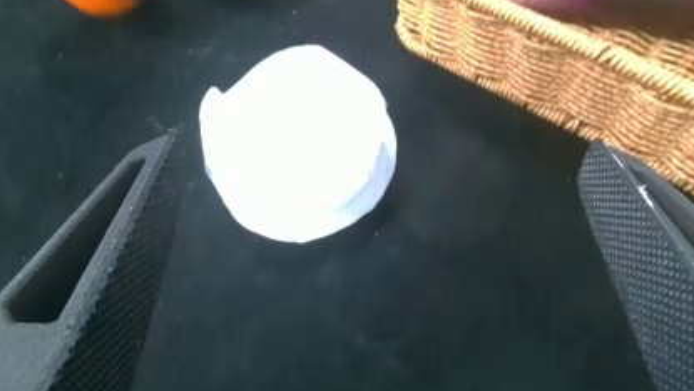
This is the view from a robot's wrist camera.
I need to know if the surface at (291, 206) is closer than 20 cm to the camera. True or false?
False
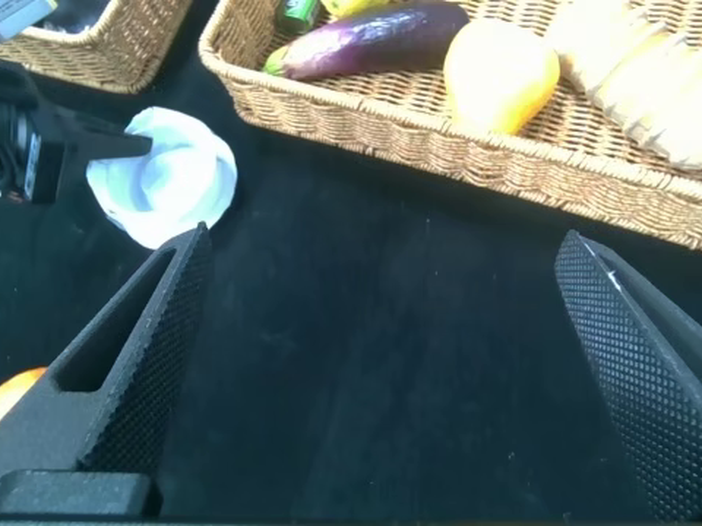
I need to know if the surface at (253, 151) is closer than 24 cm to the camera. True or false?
False
